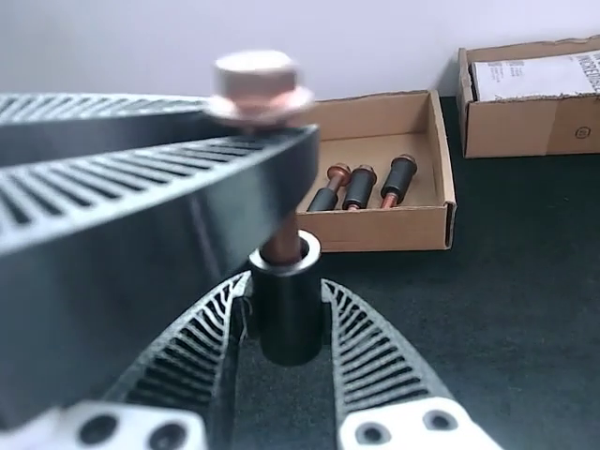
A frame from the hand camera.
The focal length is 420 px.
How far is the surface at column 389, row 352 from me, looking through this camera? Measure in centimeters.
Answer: Around 10 cm.
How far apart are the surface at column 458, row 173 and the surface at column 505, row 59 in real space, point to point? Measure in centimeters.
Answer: Estimated: 14 cm.
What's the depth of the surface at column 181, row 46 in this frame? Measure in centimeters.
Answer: Estimated at 46 cm.
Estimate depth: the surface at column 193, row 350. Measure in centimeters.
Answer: Approximately 10 cm.
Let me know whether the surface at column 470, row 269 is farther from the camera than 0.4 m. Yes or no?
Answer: no
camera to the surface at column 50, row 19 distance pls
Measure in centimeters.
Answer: I'd estimate 47 cm.
